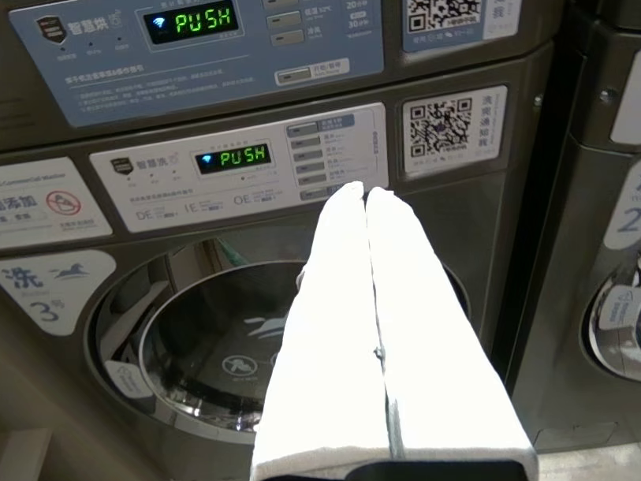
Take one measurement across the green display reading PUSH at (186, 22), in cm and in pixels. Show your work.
Real size ≈ 6.9 cm
Opposite edges: (147, 30), (235, 13)
Apparent size = sqrt((235 - 147)^2 + (30 - 13)^2) = 90 px
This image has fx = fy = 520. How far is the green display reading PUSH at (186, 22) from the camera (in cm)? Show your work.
Distance = focal length * real size / apparent size = 520 * 6.9 / 90 = 39.9 cm
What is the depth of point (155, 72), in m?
0.423
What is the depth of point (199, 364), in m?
0.786
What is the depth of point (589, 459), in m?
1.138
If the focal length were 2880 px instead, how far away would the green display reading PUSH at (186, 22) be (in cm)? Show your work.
Distance = focal length * real size / apparent size = 2880 * 6.9 / 90 = 220.8 cm
